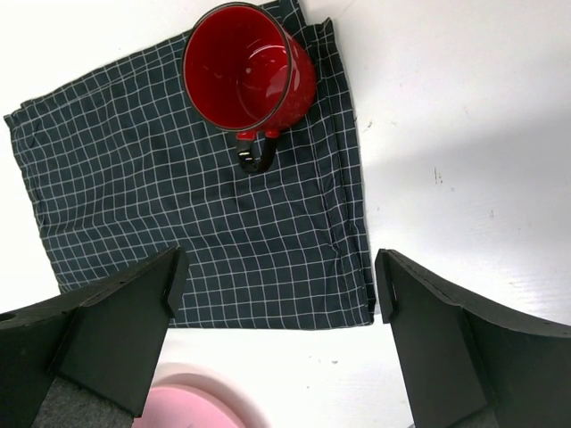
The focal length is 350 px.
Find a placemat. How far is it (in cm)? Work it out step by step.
Position in the image: (178, 223)
Edge pixels: (161, 42), (234, 327)
Size in pixels = √((234 - 161)² + (327 - 42)²) = 294 px
Real size ≈ 30.8 cm
Distance = focal length × real size / size in pixels = 350 × 30.8 / 294 = 36.7 cm
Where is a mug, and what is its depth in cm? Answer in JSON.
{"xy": [248, 71], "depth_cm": 32.5}
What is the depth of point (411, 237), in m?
0.317
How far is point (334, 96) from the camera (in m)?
0.312
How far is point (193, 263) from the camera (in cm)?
38.9
